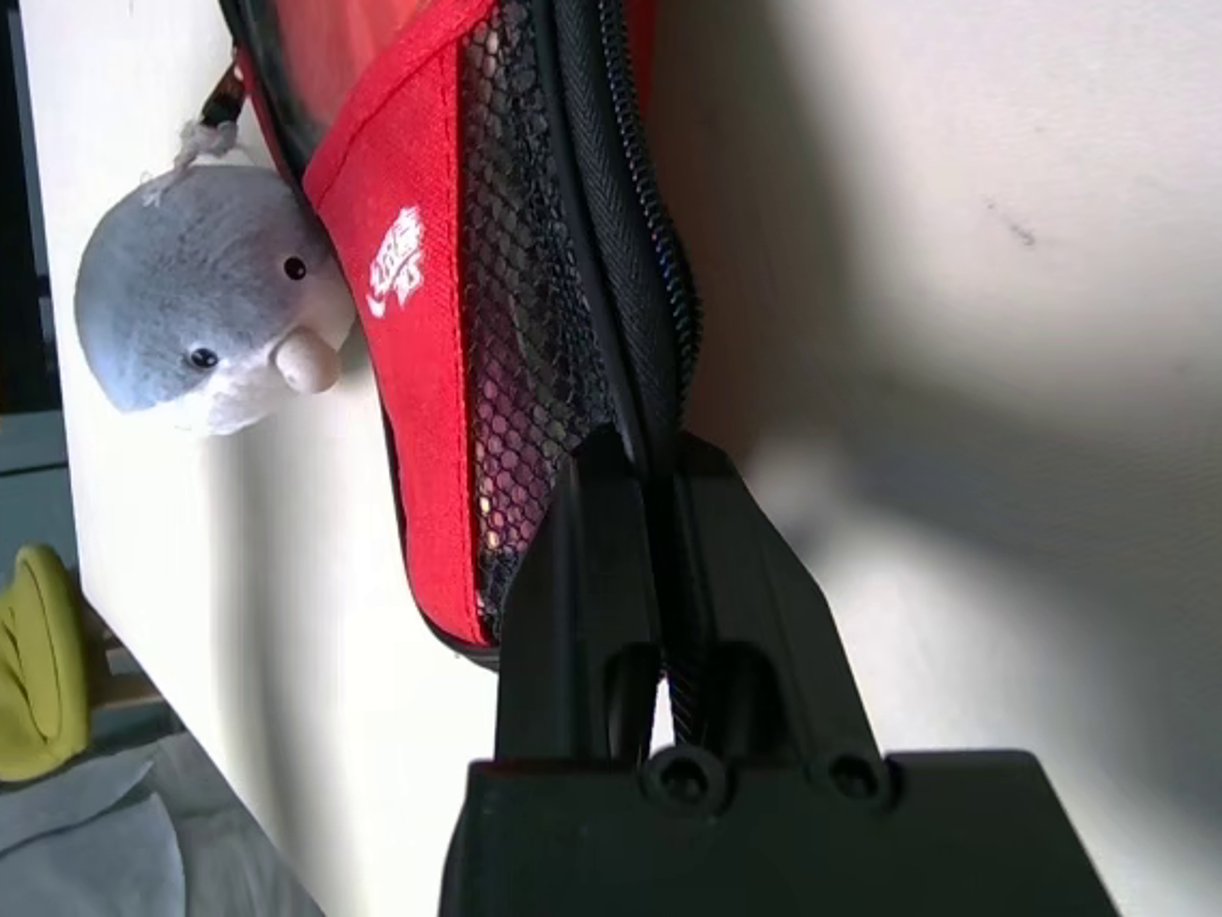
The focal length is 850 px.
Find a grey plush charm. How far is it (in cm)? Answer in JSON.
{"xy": [214, 298], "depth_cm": 21.3}
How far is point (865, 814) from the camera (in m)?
0.061
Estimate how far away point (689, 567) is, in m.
0.098
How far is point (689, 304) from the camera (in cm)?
11.7
